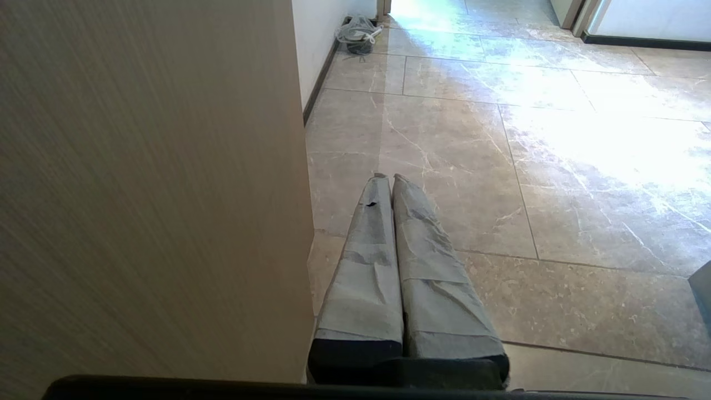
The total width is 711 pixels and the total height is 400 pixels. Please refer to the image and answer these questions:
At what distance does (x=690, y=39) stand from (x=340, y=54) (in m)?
1.93

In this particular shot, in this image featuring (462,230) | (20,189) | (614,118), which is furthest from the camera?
(614,118)

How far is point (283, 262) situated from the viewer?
1.738ft

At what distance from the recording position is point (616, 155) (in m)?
1.31

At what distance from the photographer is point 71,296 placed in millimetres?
171

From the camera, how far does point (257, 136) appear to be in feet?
1.24

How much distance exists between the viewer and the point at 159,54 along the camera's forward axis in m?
0.22

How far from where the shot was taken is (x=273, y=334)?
0.52 meters

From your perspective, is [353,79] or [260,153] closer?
[260,153]

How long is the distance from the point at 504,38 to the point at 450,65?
54.4cm

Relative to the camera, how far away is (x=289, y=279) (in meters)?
0.58

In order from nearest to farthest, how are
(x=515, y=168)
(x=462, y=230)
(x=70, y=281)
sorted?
(x=70, y=281)
(x=462, y=230)
(x=515, y=168)

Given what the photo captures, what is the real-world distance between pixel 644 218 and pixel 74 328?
1381 millimetres

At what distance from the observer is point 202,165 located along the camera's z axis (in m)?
0.28

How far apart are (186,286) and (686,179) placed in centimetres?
160.3

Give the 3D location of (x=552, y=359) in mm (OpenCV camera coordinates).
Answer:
(435, 337, 790)

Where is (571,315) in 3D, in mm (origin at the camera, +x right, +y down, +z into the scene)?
(523, 262, 864)

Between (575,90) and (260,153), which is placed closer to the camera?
(260,153)

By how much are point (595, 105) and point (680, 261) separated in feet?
2.79

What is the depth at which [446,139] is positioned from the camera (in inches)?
53.47

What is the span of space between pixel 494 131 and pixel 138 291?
140.5 centimetres

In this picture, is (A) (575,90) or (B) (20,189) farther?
(A) (575,90)

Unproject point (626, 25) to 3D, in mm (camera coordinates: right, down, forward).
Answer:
(1497, -1001, 1965)
